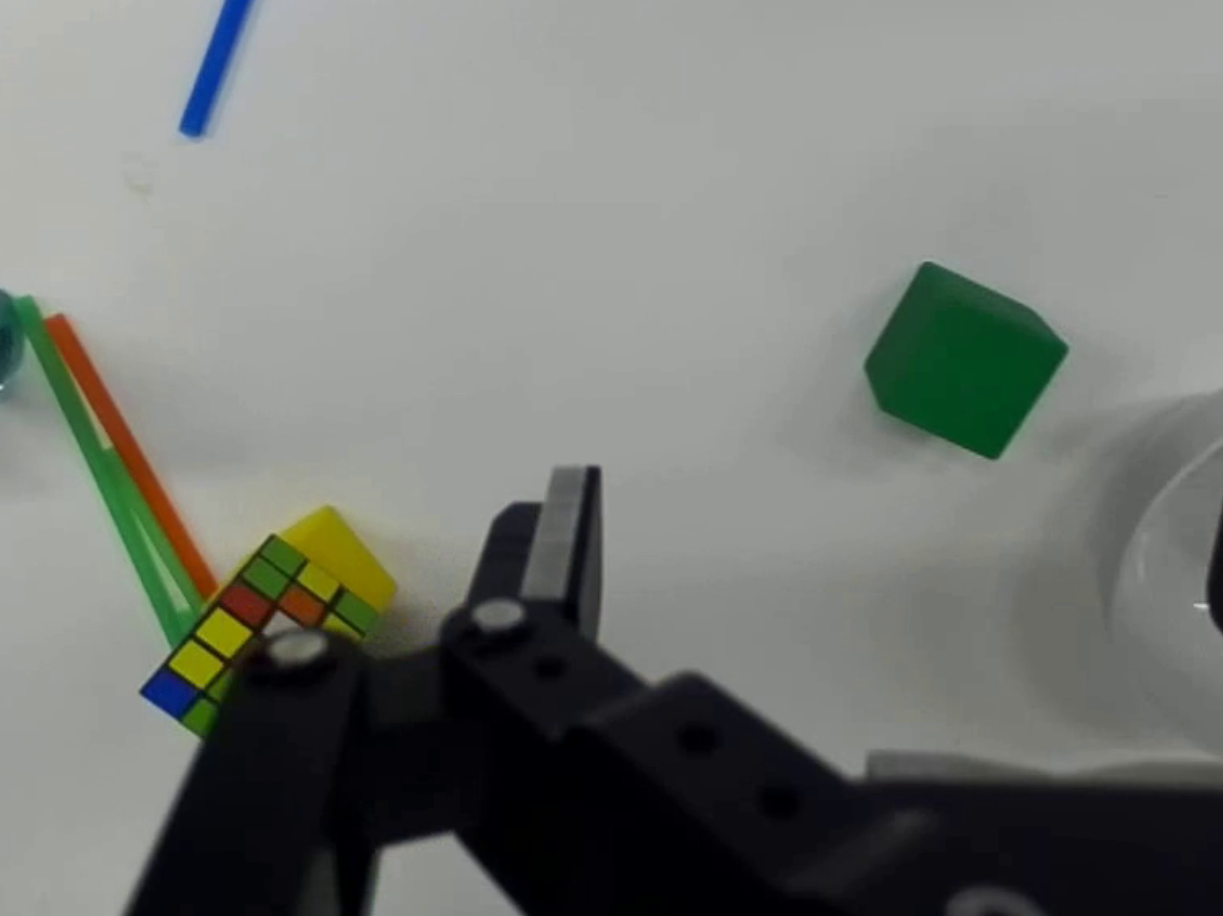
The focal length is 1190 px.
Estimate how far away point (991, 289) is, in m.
0.458
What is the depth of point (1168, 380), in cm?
47.2
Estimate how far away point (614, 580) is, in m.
0.508
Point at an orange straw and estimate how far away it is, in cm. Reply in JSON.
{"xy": [57, 322], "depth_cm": 47.4}
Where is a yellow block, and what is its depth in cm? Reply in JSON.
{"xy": [325, 538], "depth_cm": 49.1}
